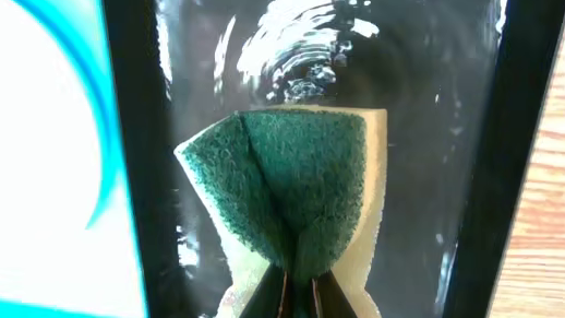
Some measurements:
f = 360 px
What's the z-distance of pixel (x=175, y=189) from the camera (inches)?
8.9
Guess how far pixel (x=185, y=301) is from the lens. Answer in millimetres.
255
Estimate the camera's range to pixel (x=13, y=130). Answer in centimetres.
23.8
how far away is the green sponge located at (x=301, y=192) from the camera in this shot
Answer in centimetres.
9.6
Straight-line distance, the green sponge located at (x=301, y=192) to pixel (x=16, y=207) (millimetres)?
257
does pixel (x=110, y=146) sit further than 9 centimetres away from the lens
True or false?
true
